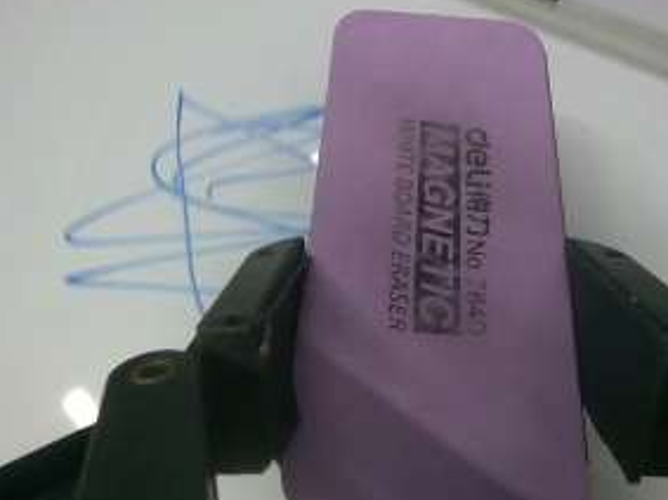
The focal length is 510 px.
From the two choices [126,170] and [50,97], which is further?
[50,97]

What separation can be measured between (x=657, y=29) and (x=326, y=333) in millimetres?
159

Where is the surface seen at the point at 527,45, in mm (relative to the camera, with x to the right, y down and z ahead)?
(44, -46, 112)

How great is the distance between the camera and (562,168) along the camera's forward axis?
0.150 metres

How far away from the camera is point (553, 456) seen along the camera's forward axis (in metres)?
0.078

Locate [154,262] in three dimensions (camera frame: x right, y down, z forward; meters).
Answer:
(-0.056, 0.004, 0.169)

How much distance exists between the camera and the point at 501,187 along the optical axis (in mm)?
95

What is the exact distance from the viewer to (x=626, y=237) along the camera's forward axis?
0.137 m

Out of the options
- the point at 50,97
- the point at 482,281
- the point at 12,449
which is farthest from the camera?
the point at 50,97

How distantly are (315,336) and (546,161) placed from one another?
0.182 ft

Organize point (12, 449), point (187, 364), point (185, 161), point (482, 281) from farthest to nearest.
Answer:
point (185, 161)
point (12, 449)
point (482, 281)
point (187, 364)

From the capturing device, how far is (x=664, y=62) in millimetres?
157

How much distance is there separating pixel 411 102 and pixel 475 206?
0.027 meters

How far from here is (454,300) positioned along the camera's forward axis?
0.089 metres

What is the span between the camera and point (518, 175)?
96 millimetres

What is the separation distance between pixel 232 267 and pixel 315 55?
0.087m

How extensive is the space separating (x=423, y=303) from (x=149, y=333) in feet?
0.329

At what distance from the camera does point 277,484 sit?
5.00 inches

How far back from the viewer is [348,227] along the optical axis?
0.313 ft

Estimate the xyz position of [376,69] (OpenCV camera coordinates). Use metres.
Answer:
(0.009, -0.039, 0.111)

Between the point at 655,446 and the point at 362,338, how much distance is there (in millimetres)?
46

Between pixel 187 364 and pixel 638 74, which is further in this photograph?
pixel 638 74

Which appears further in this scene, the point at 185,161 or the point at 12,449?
the point at 185,161
